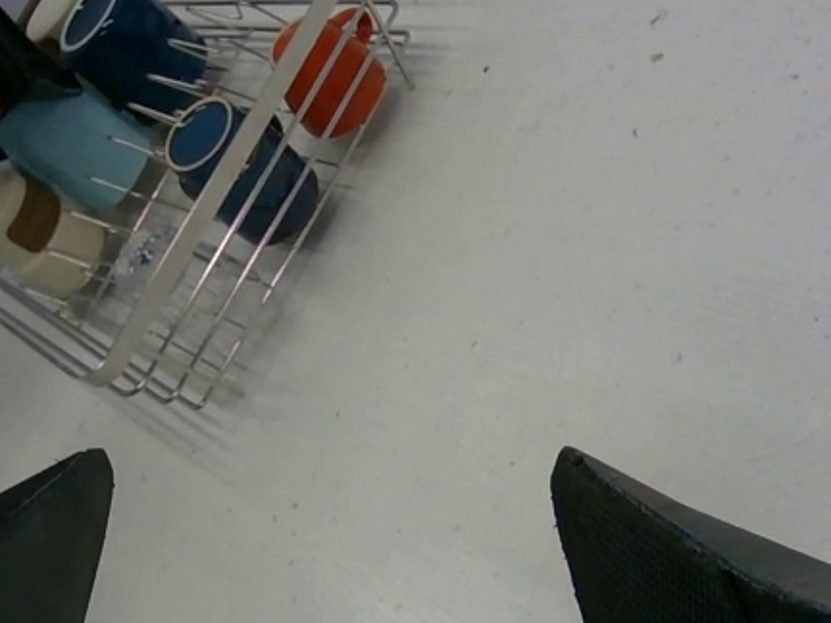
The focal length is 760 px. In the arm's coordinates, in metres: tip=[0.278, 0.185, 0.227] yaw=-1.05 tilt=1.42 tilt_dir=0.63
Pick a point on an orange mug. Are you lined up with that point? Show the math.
Orange mug: at (354, 54)
Going straight down, the gripper lands at: (641, 610)
Error right in the image: about -0.087 m
Error up in the image: about 0.319 m
Image right, in the arm's axes = (cos(yaw), sin(yaw)) = (cos(-1.05), sin(-1.05)) = (0.498, -0.867)
Image up, in the arm's axes = (-sin(yaw), cos(yaw)) = (0.867, 0.498)
Move = error right * image right + error up * image up = -0.087 * (0.498, -0.867) + 0.319 * (0.867, 0.498) = (0.233, 0.234) m
New position = tip + move = (0.278, 0.185) + (0.233, 0.234) = (0.511, 0.419) m
Length of the move = sqrt(0.233^2 + 0.234^2) = 0.330 m
Lined up (within 0.02 m)? 0.330 >= 0.02, so no
